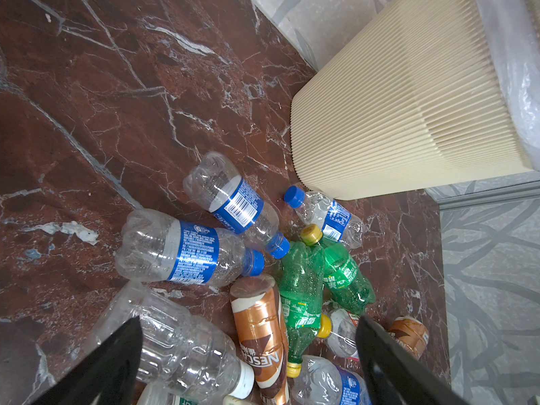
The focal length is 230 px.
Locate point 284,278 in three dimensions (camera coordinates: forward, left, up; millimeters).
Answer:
(317, -18, -99)

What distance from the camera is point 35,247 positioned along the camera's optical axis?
7.15 inches

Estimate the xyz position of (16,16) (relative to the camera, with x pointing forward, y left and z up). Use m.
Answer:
(0.201, 0.252, 0.173)

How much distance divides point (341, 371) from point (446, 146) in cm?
29.7

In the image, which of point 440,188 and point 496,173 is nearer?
point 496,173

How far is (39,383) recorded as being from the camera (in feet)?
0.55

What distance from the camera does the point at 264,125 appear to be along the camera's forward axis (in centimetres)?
38.7

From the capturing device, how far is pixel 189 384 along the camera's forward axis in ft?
0.62

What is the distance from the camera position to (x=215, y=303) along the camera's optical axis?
10.92 inches

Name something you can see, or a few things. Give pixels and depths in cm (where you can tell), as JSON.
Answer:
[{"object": "brown-labelled bottle", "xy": [259, 333], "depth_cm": 24.8}, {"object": "clear bottle", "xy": [178, 343]}]

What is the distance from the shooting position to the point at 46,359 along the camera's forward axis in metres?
0.17

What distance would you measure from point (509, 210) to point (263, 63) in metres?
0.85

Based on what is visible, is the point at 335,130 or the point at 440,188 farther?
the point at 440,188

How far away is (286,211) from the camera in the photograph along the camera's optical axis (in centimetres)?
38.2

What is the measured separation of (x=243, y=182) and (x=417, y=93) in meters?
0.21

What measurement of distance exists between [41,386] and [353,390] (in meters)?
0.35

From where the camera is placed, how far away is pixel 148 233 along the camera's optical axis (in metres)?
0.19

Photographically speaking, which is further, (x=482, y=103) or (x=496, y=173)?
(x=496, y=173)
